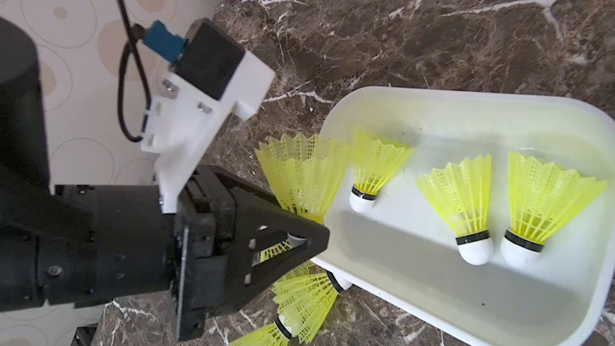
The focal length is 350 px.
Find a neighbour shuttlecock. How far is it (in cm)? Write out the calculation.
Position in the image: (381, 156)
Edge pixels: (357, 212), (384, 138)
Apparent size = √((384 − 357)² + (212 − 138)²) = 79 px
Real size ≈ 7.5 cm
Depth = focal length × real size ÷ apparent size = 350 × 7.5 ÷ 79 = 33.2 cm
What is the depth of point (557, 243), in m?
0.266
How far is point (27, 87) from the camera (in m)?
0.117
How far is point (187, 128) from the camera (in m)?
0.186
